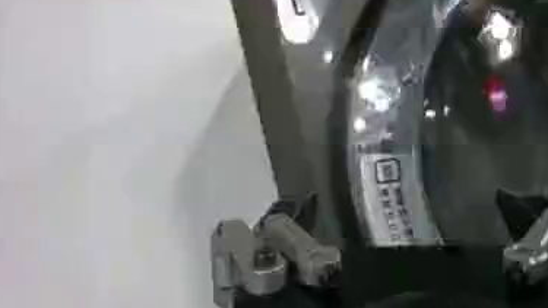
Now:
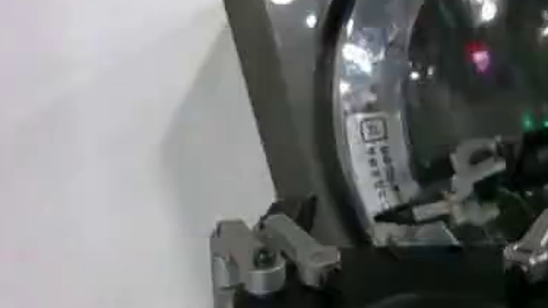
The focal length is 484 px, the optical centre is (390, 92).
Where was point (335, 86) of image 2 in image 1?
[350, 127]
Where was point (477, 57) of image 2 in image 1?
[494, 97]
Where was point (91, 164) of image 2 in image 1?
[107, 199]
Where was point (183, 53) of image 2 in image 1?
[202, 90]
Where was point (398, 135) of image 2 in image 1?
[412, 176]
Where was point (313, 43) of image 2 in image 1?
[329, 82]
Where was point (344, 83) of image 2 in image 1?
[358, 123]
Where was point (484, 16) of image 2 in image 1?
[501, 55]
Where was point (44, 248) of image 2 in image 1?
[56, 285]
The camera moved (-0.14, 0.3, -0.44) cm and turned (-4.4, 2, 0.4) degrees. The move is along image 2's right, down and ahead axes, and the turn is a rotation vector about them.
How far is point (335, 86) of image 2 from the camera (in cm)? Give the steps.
Match in image 1: (350, 127)
Lens distortion: small
With the camera's turn undone = (350, 127) rotated by (4.4, -2, -0.4) degrees = (333, 90)
Disparity in y = 90 − 86 = 4 px, too small to triangulate
Depth ≈ 50.3 cm
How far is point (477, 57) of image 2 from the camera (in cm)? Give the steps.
Match in image 1: (494, 97)
Lens distortion: small
With the camera's turn undone = (494, 97) rotated by (4.4, -2, -0.4) degrees = (477, 59)
Disparity in y = 59 − 57 = 2 px, too small to triangulate
Depth ≈ 56.8 cm
